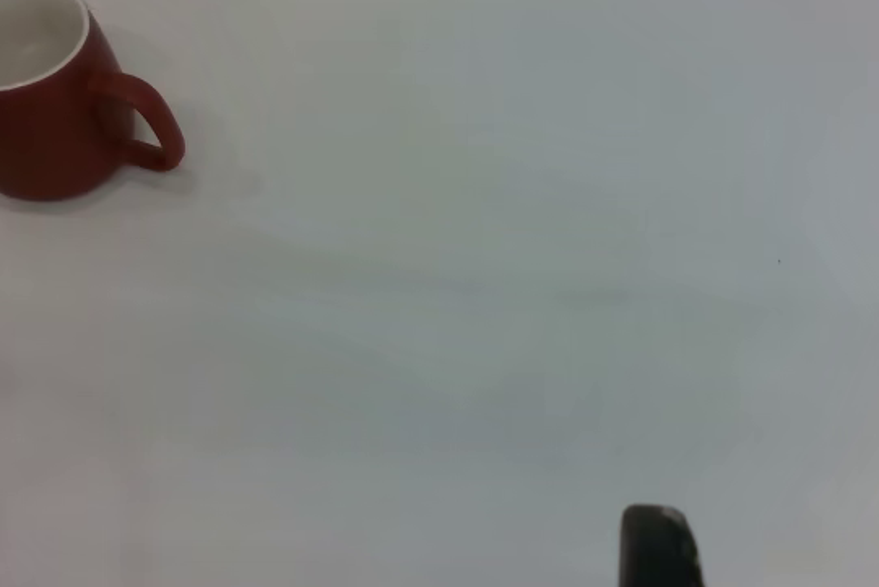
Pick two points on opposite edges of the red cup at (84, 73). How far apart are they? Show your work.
Physical span ≈ 10.2 cm
Opposite edges: (84, 4), (84, 194)
Span in pixels = 194 - 4 = 190 px
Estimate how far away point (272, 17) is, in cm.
62.8
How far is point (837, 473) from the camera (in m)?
0.507
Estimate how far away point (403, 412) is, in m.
0.503
